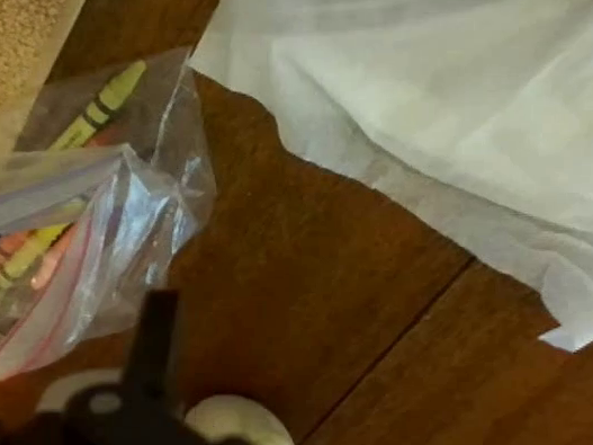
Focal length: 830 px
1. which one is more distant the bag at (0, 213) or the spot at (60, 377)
the spot at (60, 377)
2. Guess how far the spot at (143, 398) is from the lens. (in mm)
120 millimeters
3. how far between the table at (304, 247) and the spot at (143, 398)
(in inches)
7.4 inches
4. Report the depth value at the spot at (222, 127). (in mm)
284 millimeters
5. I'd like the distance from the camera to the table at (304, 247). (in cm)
30.7 centimeters
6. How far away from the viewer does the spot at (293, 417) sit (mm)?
346 millimeters
